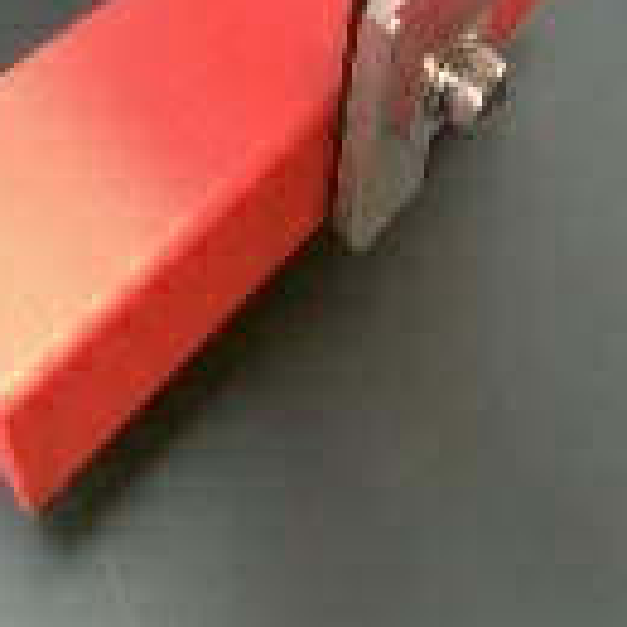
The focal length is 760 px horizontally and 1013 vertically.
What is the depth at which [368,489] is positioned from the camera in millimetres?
141

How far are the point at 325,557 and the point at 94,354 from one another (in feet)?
0.171

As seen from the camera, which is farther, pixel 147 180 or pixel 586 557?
pixel 586 557

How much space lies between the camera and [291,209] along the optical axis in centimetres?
13.3

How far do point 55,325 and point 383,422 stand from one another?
0.225 ft

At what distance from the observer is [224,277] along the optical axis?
0.124 m

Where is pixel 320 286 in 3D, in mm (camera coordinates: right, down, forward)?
(1, -4, 158)

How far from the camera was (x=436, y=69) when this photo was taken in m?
0.119

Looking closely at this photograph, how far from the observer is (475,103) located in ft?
0.381

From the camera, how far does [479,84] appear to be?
116mm

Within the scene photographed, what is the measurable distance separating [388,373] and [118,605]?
6.1 centimetres

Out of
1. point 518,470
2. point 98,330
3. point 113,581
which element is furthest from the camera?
point 518,470

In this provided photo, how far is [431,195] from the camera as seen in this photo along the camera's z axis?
173 millimetres

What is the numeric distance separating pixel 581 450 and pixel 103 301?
3.72 inches

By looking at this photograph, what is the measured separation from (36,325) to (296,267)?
0.069 metres

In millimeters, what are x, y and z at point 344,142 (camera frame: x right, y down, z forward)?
(5, -22, 127)

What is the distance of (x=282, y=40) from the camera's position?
0.131 m

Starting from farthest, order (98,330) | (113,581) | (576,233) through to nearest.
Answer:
(576,233) > (113,581) > (98,330)

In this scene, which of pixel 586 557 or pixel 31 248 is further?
pixel 586 557

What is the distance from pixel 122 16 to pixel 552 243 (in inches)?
3.91

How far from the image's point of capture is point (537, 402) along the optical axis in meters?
0.153

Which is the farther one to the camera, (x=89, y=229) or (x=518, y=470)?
(x=518, y=470)

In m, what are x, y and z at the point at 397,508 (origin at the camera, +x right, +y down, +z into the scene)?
(0.015, 0.026, 0.140)
